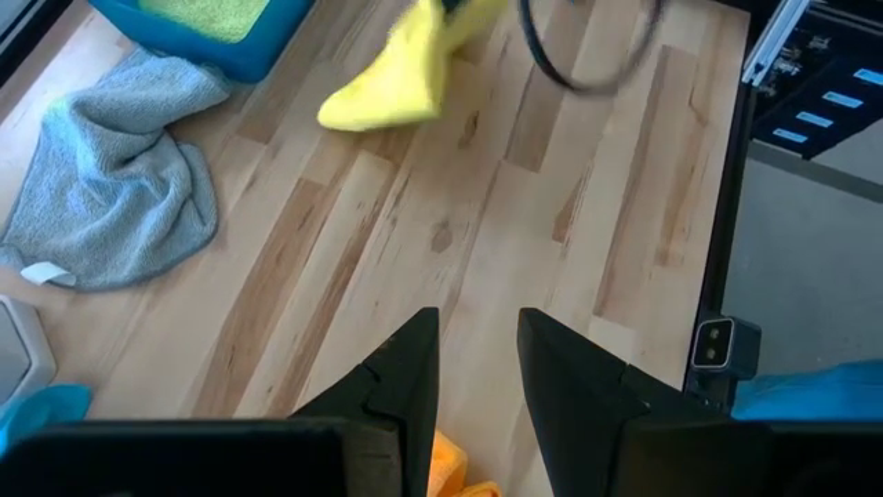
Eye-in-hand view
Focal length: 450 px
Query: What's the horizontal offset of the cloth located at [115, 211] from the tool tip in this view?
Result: 31 cm left
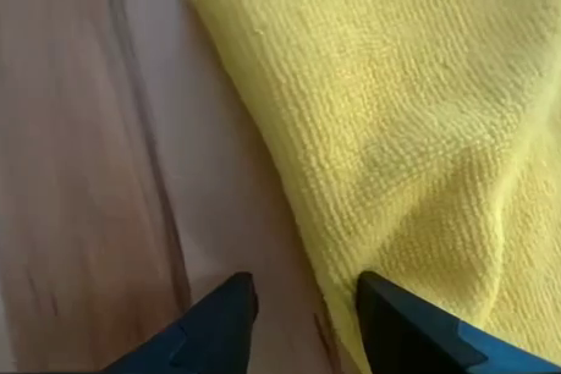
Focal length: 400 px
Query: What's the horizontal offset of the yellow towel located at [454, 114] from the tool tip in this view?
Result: 4 cm right
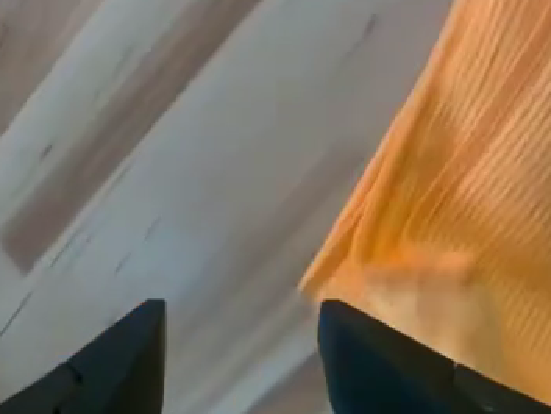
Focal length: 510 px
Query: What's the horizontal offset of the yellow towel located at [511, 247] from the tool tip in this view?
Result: 7 cm right
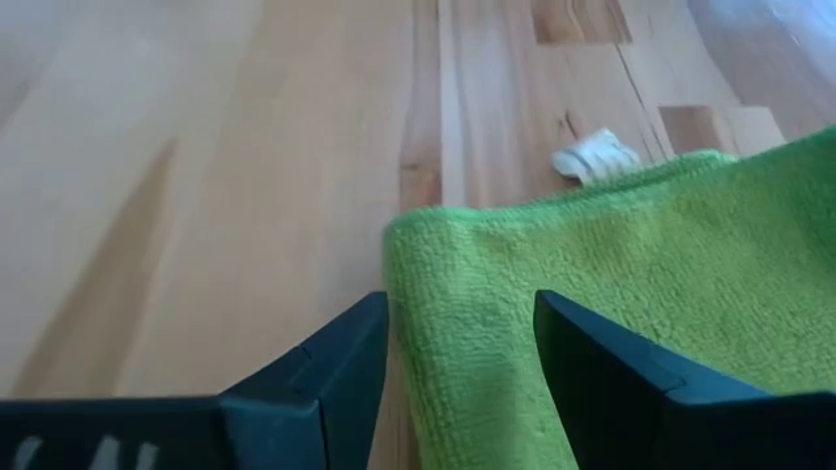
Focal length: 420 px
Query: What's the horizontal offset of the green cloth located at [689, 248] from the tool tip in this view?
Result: 8 cm right
